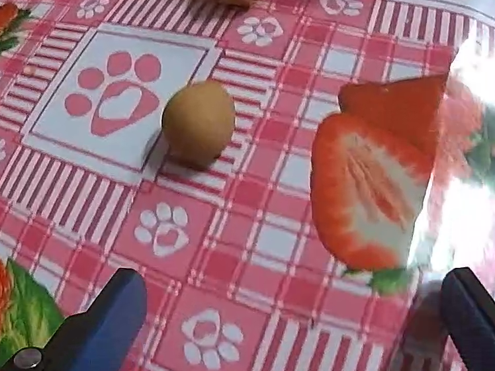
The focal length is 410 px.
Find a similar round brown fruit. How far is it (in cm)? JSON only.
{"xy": [200, 114], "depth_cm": 12.7}
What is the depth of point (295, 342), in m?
0.113
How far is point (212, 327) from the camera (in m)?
0.116
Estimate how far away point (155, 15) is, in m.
0.181
